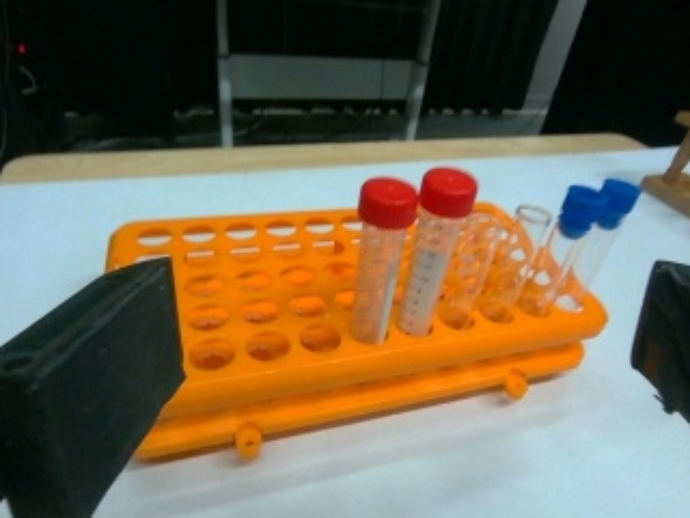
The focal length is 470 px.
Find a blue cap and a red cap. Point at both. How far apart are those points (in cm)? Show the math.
Blue cap: at (585, 201), depth ≈ 19.5 cm
Red cap: at (389, 199), depth ≈ 16.8 cm
Offset across the image ≈ 8.3 cm
Depth offset = 19.5 - 16.8 = 2.7 cm
Straight-line distance = √(offset across the image² + depth offset²) = √(8.3² + 2.7²) = 8.7 cm
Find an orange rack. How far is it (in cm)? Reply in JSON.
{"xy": [283, 376], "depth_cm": 19.0}
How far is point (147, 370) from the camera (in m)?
0.076
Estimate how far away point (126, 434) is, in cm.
7.1
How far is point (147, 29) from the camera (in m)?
1.414
